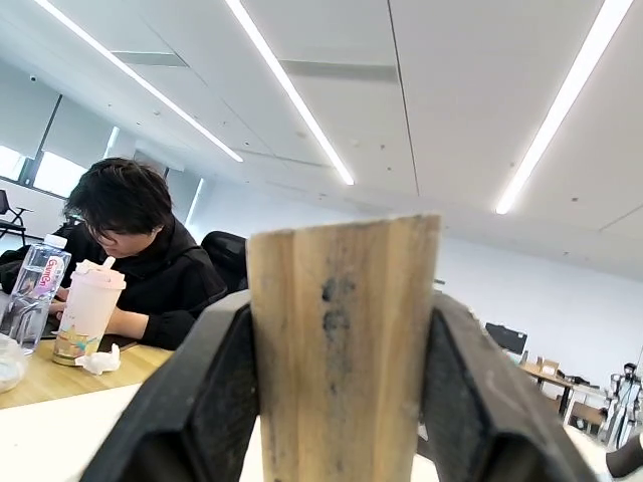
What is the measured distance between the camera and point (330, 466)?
76 millimetres

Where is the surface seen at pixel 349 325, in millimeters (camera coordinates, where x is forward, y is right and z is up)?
(69, 4, -14)

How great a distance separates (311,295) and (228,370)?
2.3cm

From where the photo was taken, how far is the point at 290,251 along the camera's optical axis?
6.9cm

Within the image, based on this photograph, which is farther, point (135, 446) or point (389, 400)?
point (389, 400)

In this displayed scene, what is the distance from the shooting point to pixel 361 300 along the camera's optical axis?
0.068 m

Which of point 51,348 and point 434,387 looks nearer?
point 434,387

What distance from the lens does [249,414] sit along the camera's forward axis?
7.4 centimetres

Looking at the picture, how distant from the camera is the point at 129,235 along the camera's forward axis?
77.8 centimetres

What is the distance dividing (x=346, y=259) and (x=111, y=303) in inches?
26.81

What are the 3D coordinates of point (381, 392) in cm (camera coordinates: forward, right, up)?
(7.3, 1.2, -3.1)

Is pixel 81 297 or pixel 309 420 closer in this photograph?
pixel 309 420

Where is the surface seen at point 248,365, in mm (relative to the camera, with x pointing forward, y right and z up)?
(74, -20, -25)

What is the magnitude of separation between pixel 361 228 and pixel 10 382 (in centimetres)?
63.0

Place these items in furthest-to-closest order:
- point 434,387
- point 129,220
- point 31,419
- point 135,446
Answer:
point 129,220, point 31,419, point 434,387, point 135,446

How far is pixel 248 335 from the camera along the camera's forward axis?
0.075 m

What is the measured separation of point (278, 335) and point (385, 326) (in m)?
0.025

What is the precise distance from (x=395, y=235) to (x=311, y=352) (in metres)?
0.033

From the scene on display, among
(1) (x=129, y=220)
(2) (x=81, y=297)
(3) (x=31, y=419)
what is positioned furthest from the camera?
(1) (x=129, y=220)

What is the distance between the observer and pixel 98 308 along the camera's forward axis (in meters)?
0.573

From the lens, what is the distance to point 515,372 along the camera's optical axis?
0.058 meters

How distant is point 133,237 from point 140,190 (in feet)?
0.402

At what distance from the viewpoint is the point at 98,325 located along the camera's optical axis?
0.581 meters
